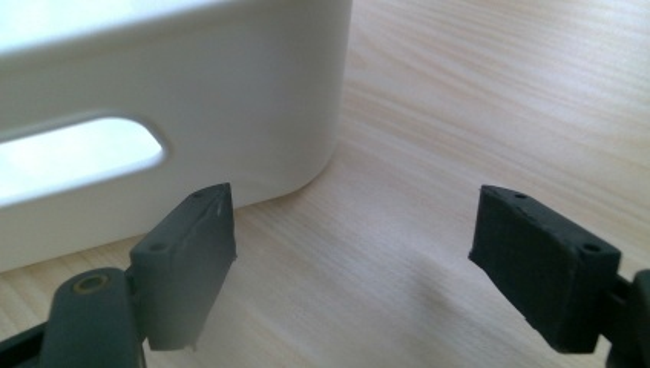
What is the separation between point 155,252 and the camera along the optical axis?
2.51 inches

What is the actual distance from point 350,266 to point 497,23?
0.544ft

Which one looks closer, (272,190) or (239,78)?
(239,78)

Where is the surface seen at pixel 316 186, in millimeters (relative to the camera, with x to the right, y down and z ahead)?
(-3, 1, 148)

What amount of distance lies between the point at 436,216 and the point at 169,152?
0.341ft

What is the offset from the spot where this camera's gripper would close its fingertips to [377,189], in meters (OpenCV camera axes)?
(0.015, -0.004, 0.034)

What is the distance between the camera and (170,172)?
97mm

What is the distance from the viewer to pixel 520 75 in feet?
0.564

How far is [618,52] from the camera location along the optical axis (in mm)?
176

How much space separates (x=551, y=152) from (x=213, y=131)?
0.145 meters

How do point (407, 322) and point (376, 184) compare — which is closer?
point (407, 322)

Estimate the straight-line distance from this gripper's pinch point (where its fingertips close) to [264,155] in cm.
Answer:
3.3

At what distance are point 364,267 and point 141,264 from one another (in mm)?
86

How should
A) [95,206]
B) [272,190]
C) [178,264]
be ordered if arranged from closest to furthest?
[178,264]
[95,206]
[272,190]

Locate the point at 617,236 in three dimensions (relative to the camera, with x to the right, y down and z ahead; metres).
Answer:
(0.116, 0.021, 0.131)

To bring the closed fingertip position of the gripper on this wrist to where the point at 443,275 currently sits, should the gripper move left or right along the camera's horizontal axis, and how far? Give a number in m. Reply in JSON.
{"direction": "right", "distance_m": 0.037}

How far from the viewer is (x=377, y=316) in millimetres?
123

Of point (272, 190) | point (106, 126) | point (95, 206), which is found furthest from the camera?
point (106, 126)

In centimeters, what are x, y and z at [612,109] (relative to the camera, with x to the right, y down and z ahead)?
(13.9, -3.6, 15.9)

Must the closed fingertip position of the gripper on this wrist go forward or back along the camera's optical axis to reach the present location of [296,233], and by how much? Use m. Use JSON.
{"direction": "forward", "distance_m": 0.026}

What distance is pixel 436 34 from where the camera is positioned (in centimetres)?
19.0

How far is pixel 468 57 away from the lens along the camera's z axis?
0.180 meters

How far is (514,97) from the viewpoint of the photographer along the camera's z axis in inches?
6.53

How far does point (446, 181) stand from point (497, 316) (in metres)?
0.056

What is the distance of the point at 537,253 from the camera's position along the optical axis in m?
0.074

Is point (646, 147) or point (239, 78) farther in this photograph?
point (646, 147)
